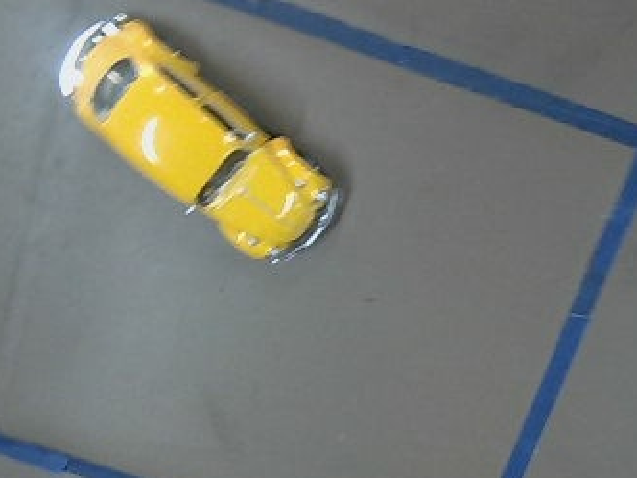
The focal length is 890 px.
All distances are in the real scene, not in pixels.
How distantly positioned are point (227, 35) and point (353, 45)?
5.5cm

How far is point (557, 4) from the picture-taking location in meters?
0.37

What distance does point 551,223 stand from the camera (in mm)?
393

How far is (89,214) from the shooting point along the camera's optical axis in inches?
16.46

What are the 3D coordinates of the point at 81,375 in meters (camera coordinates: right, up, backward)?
(-0.113, -0.066, -0.436)

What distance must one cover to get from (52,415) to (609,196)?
28.3 cm

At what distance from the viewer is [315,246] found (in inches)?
16.12

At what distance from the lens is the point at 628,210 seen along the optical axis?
1.271 feet

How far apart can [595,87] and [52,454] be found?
31.0cm

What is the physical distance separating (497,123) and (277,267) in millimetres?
119

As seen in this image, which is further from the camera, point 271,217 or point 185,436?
point 185,436

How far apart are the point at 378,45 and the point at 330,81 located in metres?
0.03

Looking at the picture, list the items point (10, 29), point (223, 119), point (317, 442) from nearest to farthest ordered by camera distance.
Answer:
point (223, 119), point (10, 29), point (317, 442)

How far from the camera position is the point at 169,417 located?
0.44m

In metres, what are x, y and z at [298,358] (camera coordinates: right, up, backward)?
(-0.009, -0.056, -0.422)

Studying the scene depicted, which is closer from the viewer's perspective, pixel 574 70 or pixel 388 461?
pixel 574 70

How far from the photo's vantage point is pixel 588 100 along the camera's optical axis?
1.244 ft

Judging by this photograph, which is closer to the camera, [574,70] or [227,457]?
[574,70]

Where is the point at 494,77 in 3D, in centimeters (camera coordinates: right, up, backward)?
(7.5, 6.9, -38.2)

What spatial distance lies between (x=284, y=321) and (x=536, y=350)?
0.387 feet

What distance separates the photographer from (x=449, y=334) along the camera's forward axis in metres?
0.41

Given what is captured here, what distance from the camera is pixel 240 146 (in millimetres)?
366

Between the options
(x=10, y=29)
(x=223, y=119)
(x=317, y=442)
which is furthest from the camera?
(x=317, y=442)
